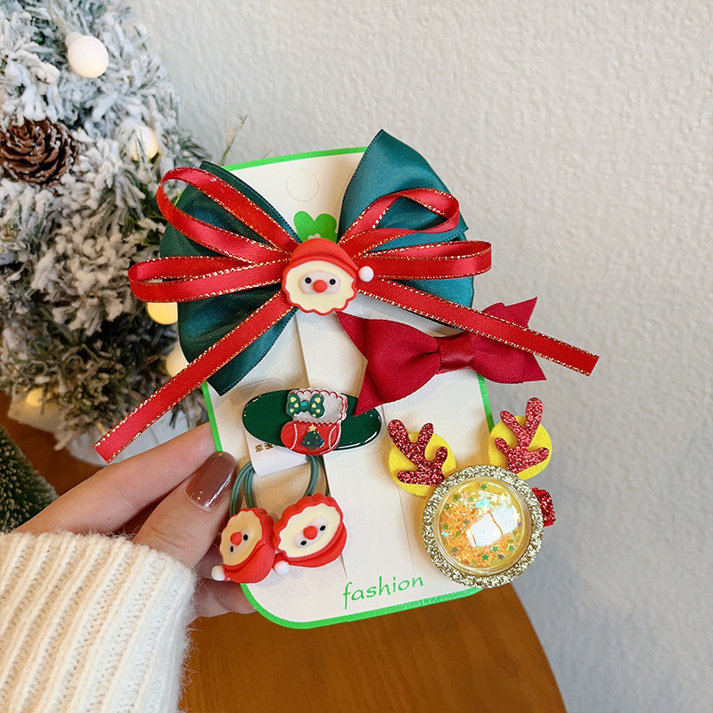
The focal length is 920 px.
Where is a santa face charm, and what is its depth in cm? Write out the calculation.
Pixel: (246, 547)
Edges: (236, 581), (258, 507)
Apparent size = sqrt((258 - 236)^2 + (581 - 507)^2) = 77 px
Actual size: about 2.3 cm
Depth = focal length * actual size / apparent size = 920 * 2.3 / 77 = 27.5 cm
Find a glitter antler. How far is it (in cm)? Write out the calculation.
Pixel: (523, 438)
Edges: (517, 472), (530, 398)
Apparent size = sqrt((530 - 517)^2 + (472 - 398)^2) = 75 px
Actual size: about 2.4 cm
Depth = focal length * actual size / apparent size = 920 * 2.4 / 75 = 29.4 cm
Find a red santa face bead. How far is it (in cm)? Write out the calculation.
Pixel: (320, 277)
Edges: (311, 238), (328, 314)
Apparent size = sqrt((328 - 311)^2 + (314 - 238)^2) = 78 px
Actual size: about 2.3 cm
Depth = focal length * actual size / apparent size = 920 * 2.3 / 78 = 27.1 cm
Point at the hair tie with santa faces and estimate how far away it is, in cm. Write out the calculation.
Pixel: (281, 536)
Edges: (220, 552), (341, 512)
Apparent size = sqrt((341 - 220)^2 + (552 - 512)^2) = 127 px
Actual size: about 3.9 cm
Depth = focal length * actual size / apparent size = 920 * 3.9 / 127 = 28.3 cm
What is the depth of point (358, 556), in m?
0.288
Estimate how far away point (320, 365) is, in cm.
28.9
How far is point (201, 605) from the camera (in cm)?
36.2
